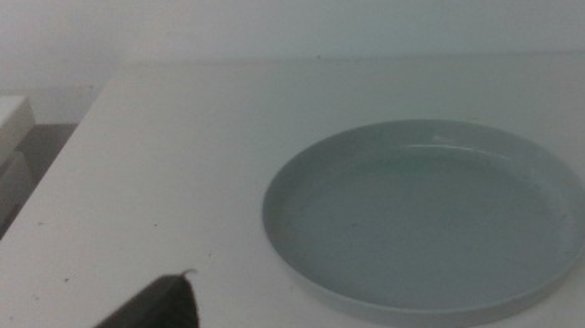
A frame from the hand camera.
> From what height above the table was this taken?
approx. 25.3 cm
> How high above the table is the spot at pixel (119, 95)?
approx. 0.0 cm
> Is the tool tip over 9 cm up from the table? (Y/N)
Y
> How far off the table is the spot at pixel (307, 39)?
approx. 1.9 cm
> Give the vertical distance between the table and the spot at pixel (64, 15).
approx. 4.8 cm
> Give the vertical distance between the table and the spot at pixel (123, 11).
approx. 5.0 cm
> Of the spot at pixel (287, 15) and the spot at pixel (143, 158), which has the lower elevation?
the spot at pixel (143, 158)
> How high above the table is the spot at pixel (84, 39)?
approx. 2.6 cm
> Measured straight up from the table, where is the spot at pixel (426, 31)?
approx. 2.3 cm
